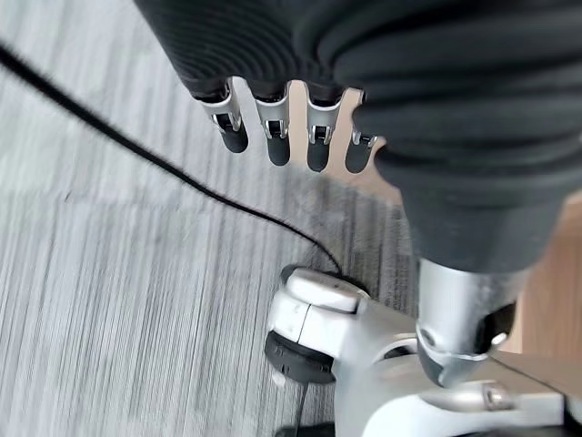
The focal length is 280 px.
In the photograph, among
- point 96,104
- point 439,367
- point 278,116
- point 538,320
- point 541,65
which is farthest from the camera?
point 96,104

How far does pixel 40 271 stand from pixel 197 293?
1.056 ft

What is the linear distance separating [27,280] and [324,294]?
64.1 centimetres

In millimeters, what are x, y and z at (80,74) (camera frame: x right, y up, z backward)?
(-471, 352, -632)

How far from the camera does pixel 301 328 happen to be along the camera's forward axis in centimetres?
28.5

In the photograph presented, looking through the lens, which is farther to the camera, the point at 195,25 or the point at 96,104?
the point at 96,104

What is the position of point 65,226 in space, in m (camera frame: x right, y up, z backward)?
(-0.474, 0.016, -0.594)

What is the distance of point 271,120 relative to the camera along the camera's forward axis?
154 mm

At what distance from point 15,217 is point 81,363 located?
0.333 meters

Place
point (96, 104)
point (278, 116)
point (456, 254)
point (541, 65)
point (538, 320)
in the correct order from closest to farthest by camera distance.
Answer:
point (541, 65) < point (456, 254) < point (278, 116) < point (538, 320) < point (96, 104)

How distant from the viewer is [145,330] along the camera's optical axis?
570mm

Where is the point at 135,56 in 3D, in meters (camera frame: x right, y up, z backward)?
(-0.352, 0.393, -0.639)

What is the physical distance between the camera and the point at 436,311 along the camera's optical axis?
0.076 meters

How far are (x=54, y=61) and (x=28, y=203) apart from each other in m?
0.323

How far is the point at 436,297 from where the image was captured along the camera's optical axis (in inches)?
2.91

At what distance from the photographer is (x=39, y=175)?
60.6cm

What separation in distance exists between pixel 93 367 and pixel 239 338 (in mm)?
288

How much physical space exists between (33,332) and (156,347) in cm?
24.9

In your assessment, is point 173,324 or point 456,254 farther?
point 173,324

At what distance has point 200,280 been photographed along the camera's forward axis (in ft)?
1.913

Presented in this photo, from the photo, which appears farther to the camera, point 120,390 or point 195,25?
point 120,390

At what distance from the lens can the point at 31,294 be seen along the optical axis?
0.578m

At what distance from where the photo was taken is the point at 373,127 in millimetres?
63
